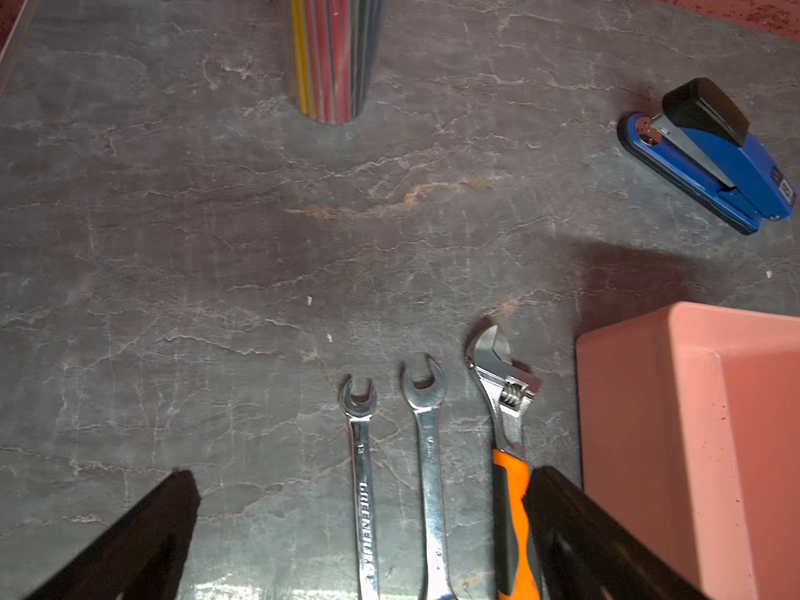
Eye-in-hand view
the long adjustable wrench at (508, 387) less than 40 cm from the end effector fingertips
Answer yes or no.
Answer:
yes
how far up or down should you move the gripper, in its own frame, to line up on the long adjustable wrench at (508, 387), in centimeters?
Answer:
8.5 cm down
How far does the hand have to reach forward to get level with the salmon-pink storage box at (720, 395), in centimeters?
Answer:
15.5 cm
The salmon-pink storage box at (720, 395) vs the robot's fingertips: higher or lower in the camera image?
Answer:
higher
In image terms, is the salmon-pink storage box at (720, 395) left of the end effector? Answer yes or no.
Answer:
no
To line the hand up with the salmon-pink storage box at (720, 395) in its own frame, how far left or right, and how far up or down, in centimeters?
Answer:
29.8 cm right, then 11.5 cm down
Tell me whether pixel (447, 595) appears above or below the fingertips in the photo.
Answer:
below
